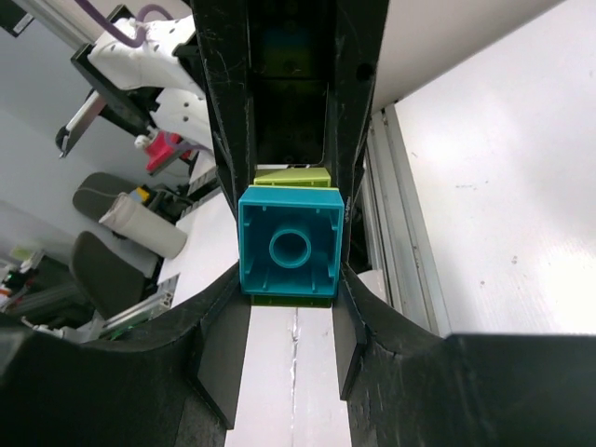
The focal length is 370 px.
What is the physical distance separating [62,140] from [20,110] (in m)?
2.09

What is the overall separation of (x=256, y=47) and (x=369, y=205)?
429 millimetres

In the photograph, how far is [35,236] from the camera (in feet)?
8.08

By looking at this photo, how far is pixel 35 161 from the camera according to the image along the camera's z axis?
2444 mm

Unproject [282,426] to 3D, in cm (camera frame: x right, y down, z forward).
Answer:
(-3.0, 25.8, 45.7)

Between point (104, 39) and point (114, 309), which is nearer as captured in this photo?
point (104, 39)

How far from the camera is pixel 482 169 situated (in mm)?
476

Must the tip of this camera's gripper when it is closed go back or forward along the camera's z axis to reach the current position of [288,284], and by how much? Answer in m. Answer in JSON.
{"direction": "back", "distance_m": 0.027}

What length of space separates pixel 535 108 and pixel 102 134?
8.981ft

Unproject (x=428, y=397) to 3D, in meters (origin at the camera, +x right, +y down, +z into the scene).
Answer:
(0.014, 0.020, 0.041)

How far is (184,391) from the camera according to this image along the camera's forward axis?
0.07 meters

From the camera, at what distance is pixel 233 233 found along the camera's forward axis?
0.79 meters

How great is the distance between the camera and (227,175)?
0.20 m

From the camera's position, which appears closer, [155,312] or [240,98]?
[240,98]

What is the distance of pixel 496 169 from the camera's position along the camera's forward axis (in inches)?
18.15

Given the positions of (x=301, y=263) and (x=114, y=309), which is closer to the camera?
(x=301, y=263)

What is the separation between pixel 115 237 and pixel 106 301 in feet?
3.67

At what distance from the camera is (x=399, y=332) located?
7.6 centimetres

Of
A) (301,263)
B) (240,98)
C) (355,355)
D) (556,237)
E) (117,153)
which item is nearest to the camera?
(355,355)

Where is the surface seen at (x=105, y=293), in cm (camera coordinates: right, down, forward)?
(-97.4, 35.4, 176.2)

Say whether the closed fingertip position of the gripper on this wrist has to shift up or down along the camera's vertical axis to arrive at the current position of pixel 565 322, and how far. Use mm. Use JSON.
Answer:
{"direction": "down", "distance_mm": 72}

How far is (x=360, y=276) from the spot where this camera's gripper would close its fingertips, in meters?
0.36

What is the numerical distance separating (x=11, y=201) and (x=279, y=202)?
285.7cm

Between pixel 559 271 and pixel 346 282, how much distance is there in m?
0.33

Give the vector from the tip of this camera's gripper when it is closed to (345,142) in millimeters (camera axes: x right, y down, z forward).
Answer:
(22, -52, 6)

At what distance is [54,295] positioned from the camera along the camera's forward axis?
7.649 feet

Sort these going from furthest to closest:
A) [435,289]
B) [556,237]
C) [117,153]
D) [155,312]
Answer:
1. [117,153]
2. [155,312]
3. [435,289]
4. [556,237]
